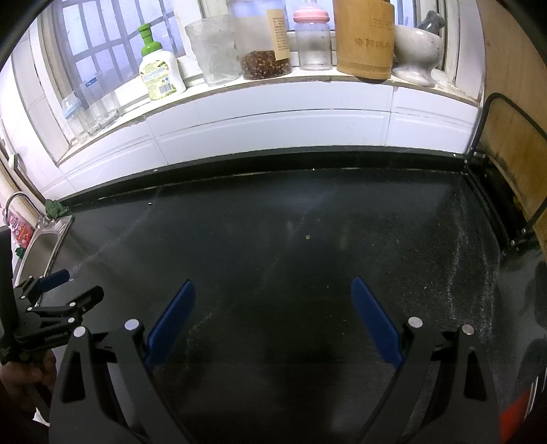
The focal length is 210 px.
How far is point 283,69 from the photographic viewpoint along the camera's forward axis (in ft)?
0.854

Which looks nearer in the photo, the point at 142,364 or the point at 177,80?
the point at 142,364

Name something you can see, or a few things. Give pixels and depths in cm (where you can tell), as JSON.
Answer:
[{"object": "white tiled windowsill", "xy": [274, 102], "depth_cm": 29.7}, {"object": "bamboo utensil holder", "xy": [364, 38]}, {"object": "wooden chopping board", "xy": [513, 137]}, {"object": "tan crumb", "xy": [308, 236], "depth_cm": 29.1}, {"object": "grey stone mortar", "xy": [415, 56]}, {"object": "green-capped white bottle", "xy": [159, 73], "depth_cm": 26.2}]

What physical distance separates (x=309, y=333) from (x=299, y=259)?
0.099 m

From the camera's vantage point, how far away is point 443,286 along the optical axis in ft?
0.687

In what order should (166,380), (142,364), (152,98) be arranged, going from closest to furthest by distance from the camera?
(142,364) < (166,380) < (152,98)

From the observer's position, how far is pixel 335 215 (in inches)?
12.14

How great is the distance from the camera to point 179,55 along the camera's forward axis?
0.894ft

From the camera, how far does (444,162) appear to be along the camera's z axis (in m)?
0.324

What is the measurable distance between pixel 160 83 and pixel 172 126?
9.3 cm

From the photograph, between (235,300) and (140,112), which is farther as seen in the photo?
(140,112)

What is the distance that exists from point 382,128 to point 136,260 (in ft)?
1.626

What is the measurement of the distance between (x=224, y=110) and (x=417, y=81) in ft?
1.101

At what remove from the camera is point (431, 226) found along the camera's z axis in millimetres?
269

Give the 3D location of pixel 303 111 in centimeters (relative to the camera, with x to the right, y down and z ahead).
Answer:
(4.7, -18.5, 30.6)

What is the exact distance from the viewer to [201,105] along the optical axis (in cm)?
29.8

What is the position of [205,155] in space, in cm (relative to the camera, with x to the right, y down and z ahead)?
(-13.6, -13.6, 38.5)

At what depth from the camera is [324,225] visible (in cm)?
30.1
